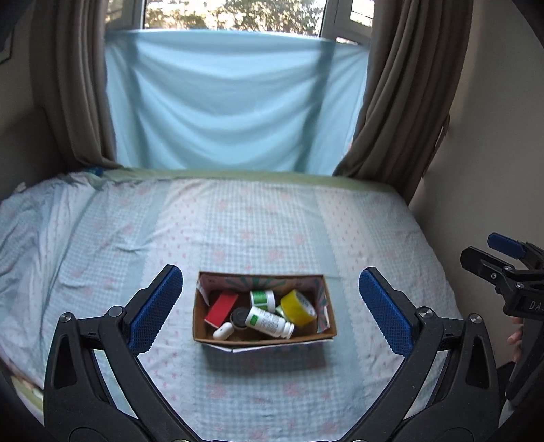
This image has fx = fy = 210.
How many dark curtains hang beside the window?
Two

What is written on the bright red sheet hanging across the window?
The sheet hanging across the window is light blue, not red.

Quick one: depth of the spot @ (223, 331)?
43.7 cm.

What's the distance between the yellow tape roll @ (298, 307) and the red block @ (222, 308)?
18.3 cm.

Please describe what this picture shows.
The picture shows an open brown box of small items resting on a bed with a pale bedspread, in front of a window, with black gripper fingers visible at the lower edges.

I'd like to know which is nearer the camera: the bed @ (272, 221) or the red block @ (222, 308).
The red block.

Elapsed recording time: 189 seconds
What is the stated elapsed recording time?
189 seconds

